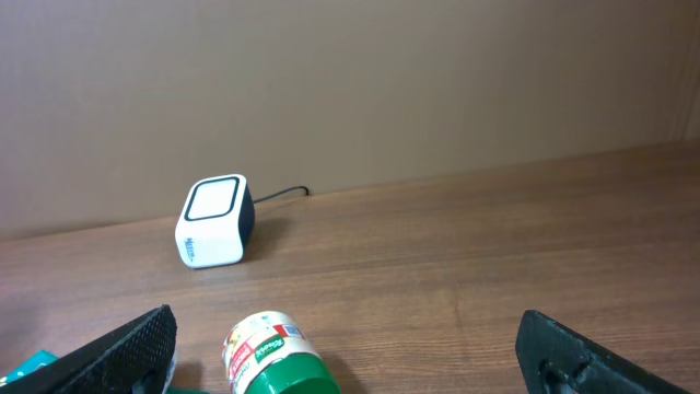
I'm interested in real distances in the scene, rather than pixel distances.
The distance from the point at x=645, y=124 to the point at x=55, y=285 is 38.0 in.
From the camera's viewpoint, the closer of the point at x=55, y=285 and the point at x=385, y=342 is the point at x=385, y=342.
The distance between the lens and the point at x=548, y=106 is 22.6 in.
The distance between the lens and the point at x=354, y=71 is 22.0 in.
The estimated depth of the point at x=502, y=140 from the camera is 23.7 in.
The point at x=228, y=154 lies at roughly 24.7 in from the camera.
